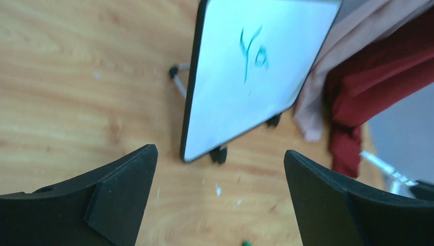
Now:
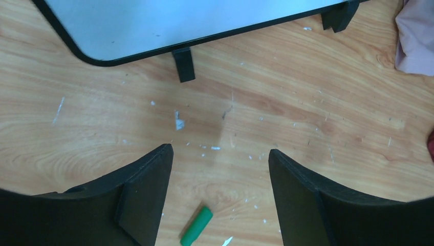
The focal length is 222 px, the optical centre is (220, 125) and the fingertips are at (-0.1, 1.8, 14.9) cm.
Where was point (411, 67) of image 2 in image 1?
[309, 138]
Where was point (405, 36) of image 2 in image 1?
[301, 124]
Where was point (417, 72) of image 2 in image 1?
[312, 140]
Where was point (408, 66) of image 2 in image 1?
[307, 138]
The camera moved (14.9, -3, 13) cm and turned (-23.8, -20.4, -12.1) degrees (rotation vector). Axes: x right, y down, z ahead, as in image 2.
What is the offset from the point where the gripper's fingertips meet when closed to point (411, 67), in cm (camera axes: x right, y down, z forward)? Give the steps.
Match in image 1: (309, 138)
Lens distortion: small, but the point shifts too little to triangulate reliably
Depth by eye ≈ 25.0 cm
Right of the camera ≈ 21.9 cm
Down from the camera ≈ -6.6 cm
Offset = (right, down, depth) - fingertips = (21.9, -6.6, 25.0) - (-0.1, 1.8, 14.9) = (22.0, -8.4, 10.1) cm
Between the fingers? no
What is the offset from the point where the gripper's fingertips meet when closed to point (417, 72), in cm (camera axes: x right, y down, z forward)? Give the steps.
Match in image 1: (312, 140)
Lens distortion: small, but the point shifts too little to triangulate reliably
Depth by eye ≈ 25.2 cm
Right of the camera ≈ 22.7 cm
Down from the camera ≈ -6.1 cm
Offset = (right, down, depth) - fingertips = (22.7, -6.1, 25.2) - (-0.1, 1.8, 14.9) = (22.8, -7.9, 10.3) cm
Between the fingers? no
